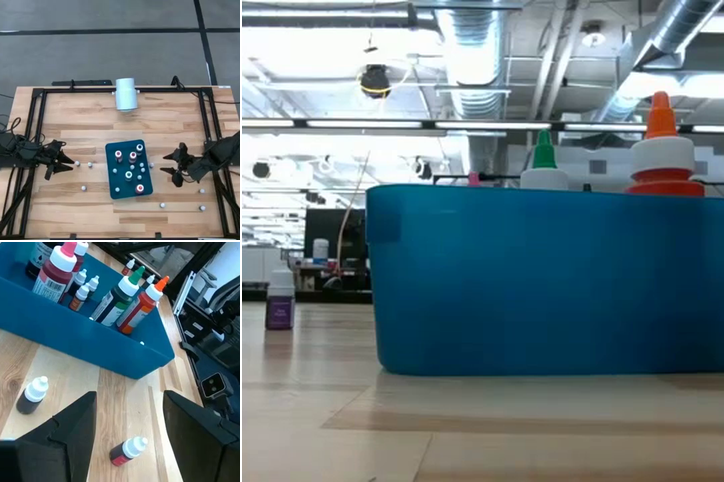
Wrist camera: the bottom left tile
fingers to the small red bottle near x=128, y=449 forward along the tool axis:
7.6 cm
